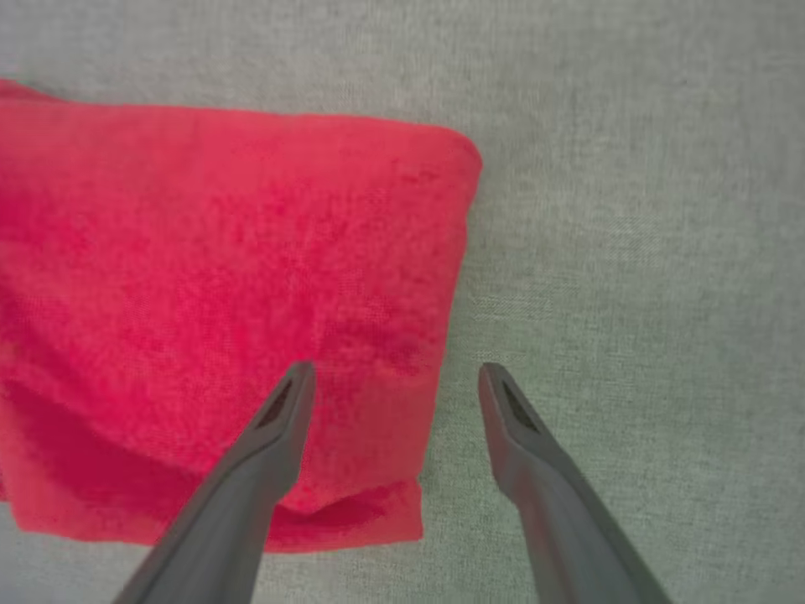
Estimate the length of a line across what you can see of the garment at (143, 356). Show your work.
Physical size ≈ 14.7 cm
Endpoints: (122, 540), (172, 107)
Apparent size = sqrt((172 - 122)^2 + (540 - 107)^2) = 436 px
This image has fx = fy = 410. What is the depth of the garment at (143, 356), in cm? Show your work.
Depth = focal length * physical size / apparent size = 410 * 14.7 / 436 = 13.8 cm
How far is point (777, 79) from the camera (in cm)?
13.7
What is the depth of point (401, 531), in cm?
13.1
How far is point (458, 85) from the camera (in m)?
0.150
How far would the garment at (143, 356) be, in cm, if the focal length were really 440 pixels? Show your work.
Depth = focal length * physical size / apparent size = 440 * 14.7 / 436 = 14.8 cm
